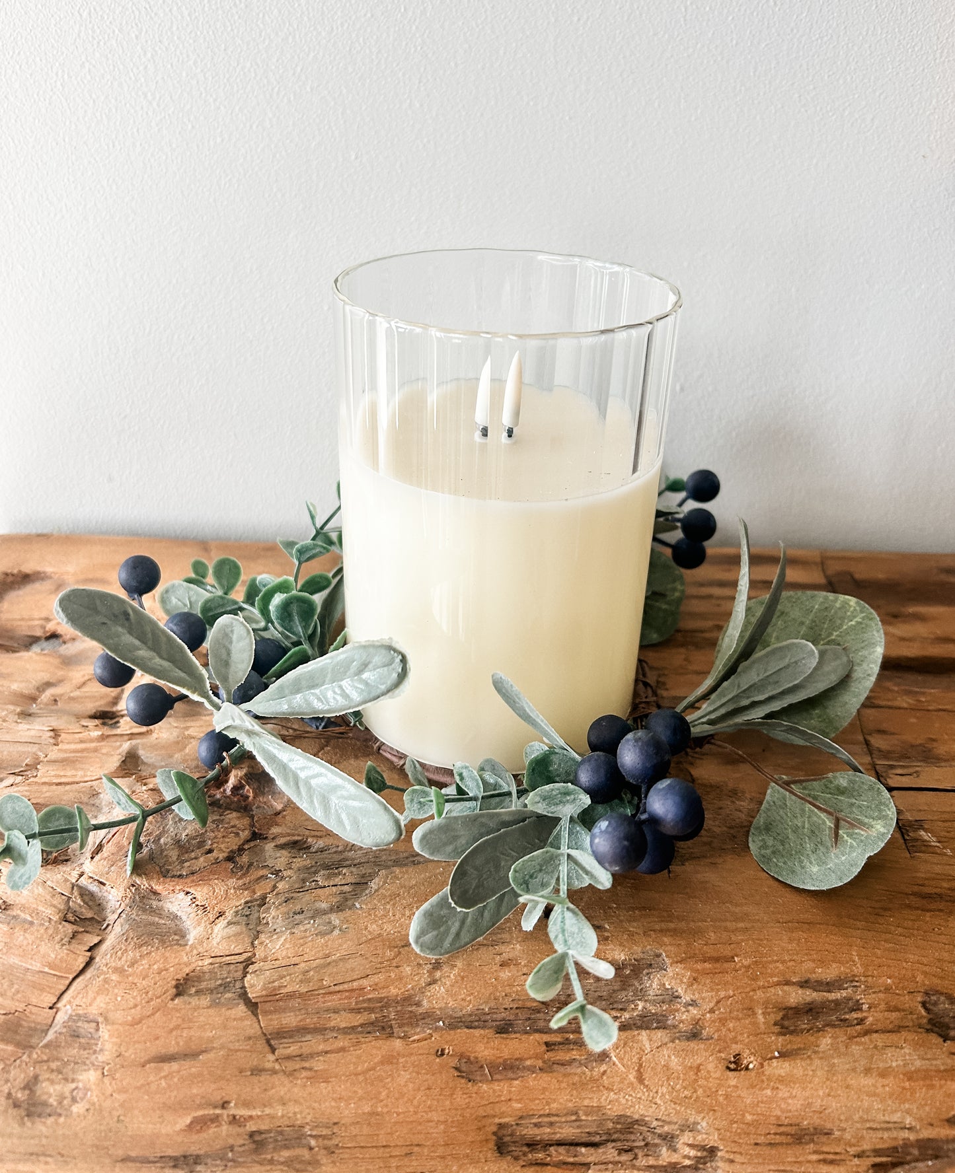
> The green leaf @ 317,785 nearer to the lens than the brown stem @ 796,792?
yes
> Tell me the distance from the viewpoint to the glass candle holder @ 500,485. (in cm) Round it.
40
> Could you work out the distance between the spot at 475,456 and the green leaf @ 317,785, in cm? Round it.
10
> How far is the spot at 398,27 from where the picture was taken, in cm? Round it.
49
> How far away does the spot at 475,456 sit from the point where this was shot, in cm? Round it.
40
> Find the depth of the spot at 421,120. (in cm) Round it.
50
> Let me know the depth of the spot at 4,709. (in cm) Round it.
48
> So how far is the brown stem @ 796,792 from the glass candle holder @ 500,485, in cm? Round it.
13
